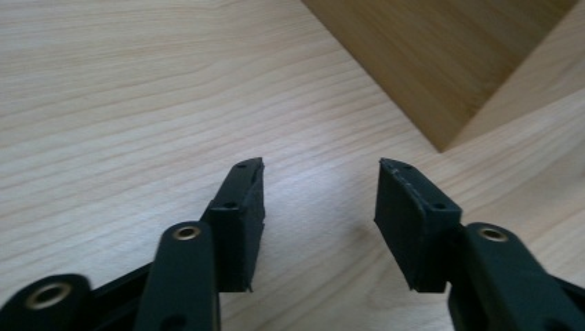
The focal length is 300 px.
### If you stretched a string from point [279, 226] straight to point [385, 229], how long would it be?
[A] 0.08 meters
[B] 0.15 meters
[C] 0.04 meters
C

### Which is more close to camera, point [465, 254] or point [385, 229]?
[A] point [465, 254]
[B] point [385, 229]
A

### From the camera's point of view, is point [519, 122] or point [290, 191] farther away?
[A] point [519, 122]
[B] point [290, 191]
A

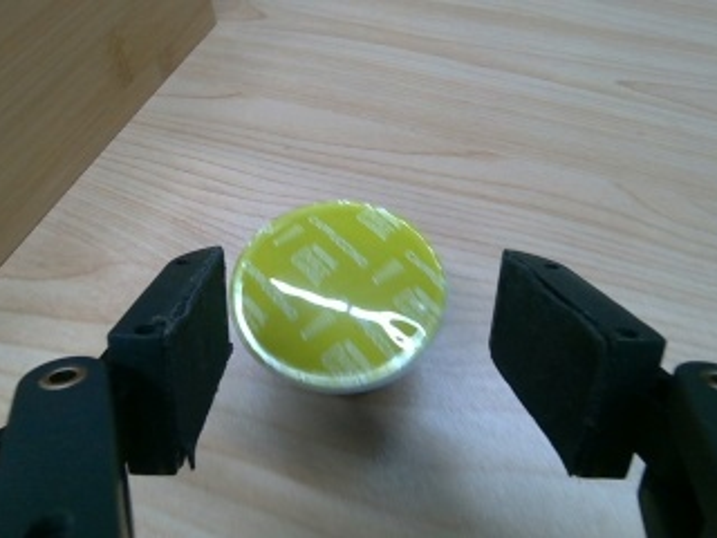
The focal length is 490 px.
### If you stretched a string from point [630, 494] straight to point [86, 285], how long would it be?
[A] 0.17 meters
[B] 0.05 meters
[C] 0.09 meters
A

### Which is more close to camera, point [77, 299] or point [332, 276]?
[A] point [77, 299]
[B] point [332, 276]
B

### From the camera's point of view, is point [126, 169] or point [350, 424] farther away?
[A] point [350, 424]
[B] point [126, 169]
B

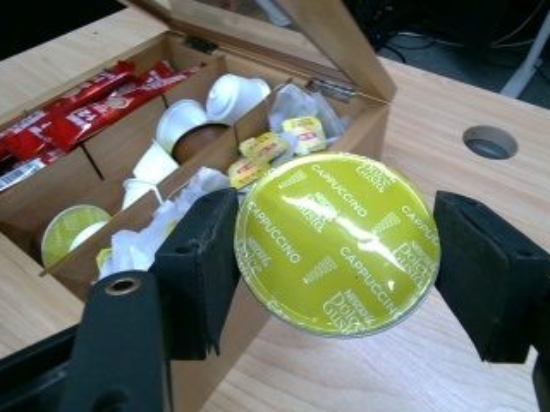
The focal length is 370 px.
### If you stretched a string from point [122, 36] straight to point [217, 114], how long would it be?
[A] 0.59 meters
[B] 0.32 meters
B

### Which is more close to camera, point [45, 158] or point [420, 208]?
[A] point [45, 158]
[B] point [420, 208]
B

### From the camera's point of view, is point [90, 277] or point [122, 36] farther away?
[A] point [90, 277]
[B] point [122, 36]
B

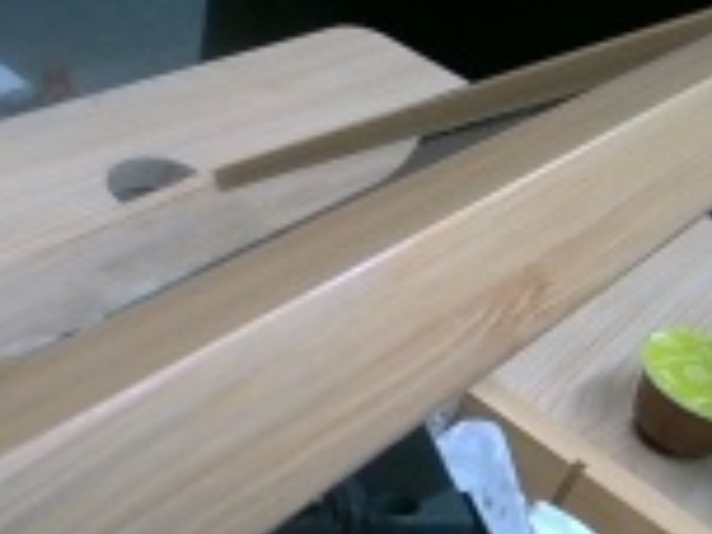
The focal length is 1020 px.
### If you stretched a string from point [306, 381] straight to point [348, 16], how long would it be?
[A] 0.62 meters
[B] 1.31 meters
B

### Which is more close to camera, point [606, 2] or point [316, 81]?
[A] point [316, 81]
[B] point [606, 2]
A

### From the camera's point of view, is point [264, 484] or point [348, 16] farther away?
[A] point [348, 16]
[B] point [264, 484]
A

